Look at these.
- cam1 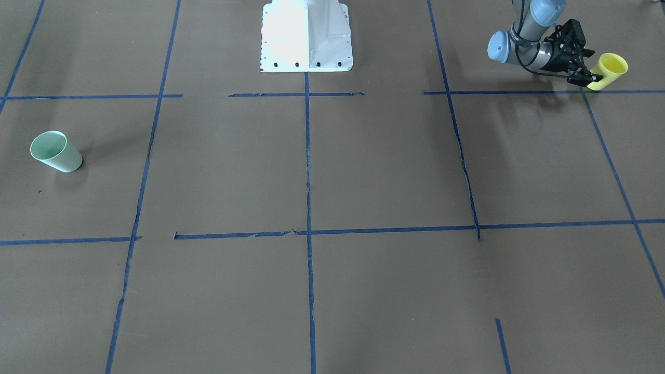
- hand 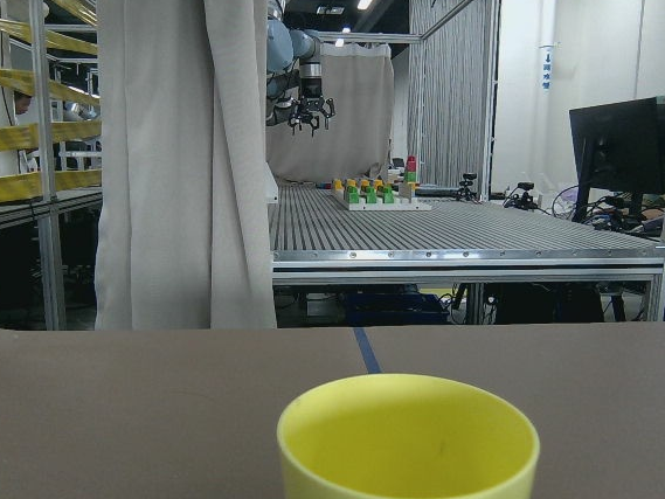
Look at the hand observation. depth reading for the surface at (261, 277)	1.021 meters
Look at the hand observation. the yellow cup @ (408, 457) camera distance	0.201 meters
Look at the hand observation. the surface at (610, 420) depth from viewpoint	0.353 meters
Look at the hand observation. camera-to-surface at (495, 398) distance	0.182 meters
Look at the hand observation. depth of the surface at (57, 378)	0.414 meters
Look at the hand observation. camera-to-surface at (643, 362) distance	0.449 meters
